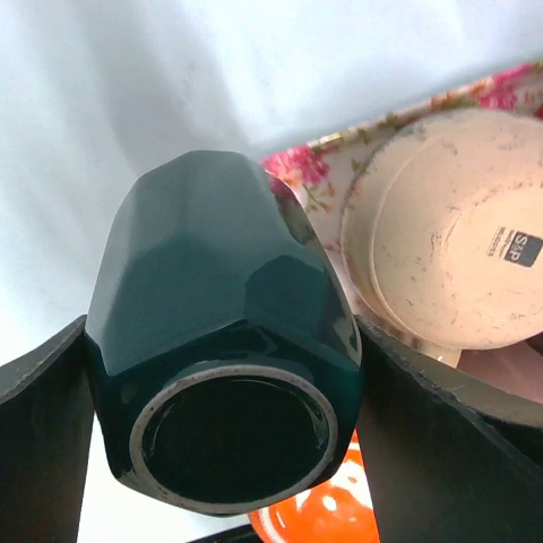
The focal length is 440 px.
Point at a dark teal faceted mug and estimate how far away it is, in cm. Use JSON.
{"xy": [225, 376], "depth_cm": 9.1}
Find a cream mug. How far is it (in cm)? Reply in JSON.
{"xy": [464, 221], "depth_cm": 15.0}
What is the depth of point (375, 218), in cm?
16.7
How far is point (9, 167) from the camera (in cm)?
24.4
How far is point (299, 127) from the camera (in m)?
0.231
